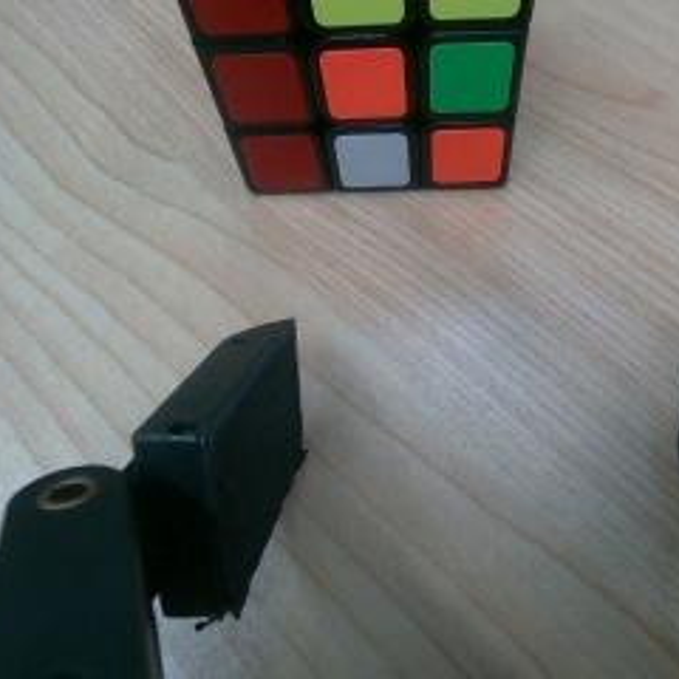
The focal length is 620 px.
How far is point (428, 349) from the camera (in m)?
0.11
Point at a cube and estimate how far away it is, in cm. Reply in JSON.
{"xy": [363, 86], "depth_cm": 9.7}
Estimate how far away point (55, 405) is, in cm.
10.9
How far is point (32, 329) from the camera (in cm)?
11.7
